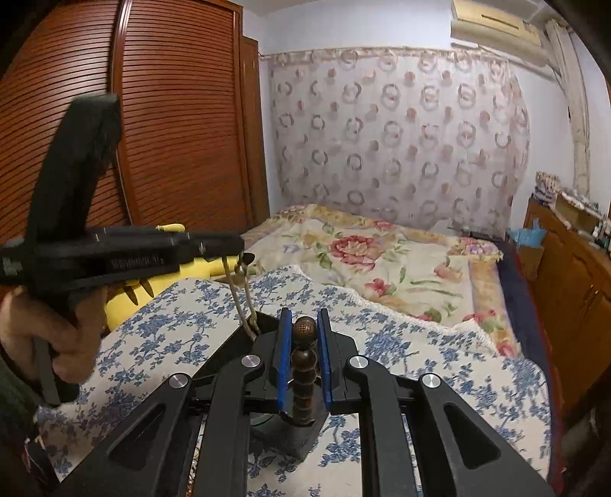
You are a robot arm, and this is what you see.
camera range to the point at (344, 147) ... 185 cm.
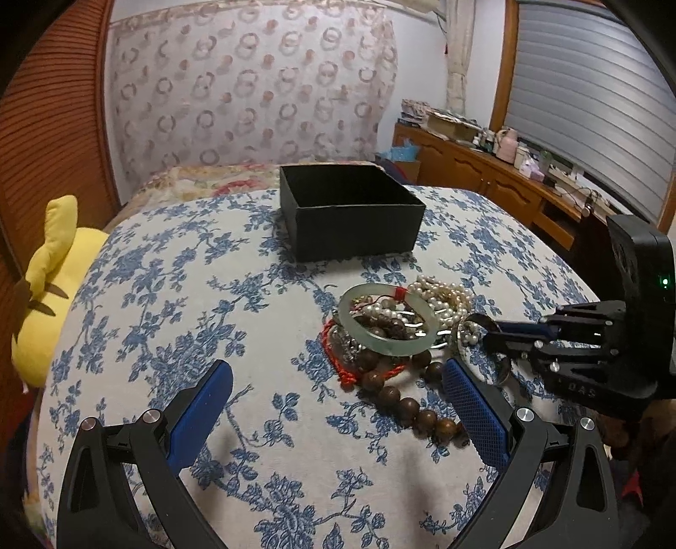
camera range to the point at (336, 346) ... 18 cm.
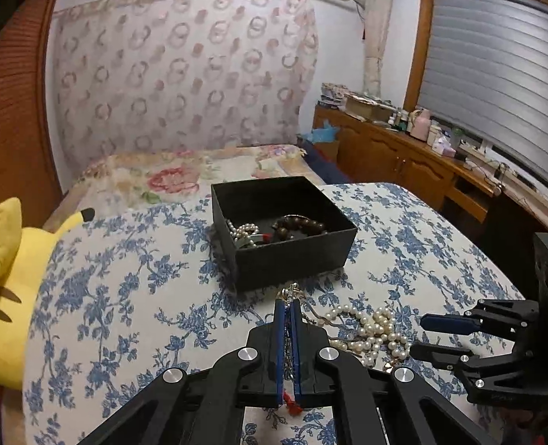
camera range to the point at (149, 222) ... 31 cm.
